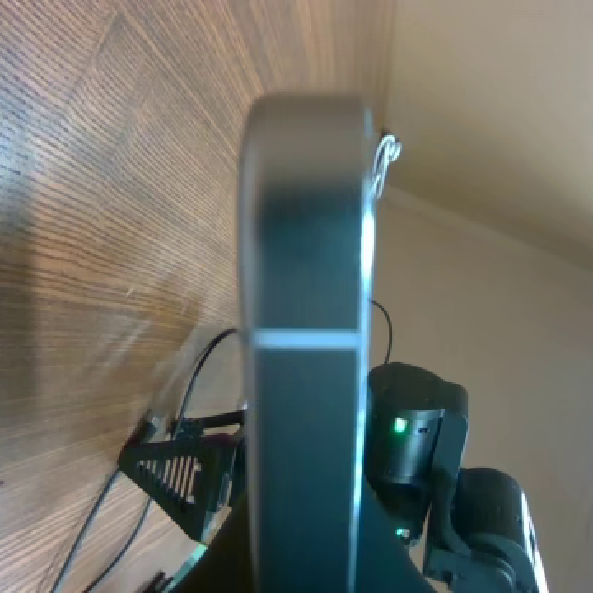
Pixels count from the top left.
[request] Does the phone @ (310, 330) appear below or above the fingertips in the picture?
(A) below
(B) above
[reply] (B) above
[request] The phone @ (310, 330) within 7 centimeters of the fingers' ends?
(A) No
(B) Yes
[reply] (B) Yes
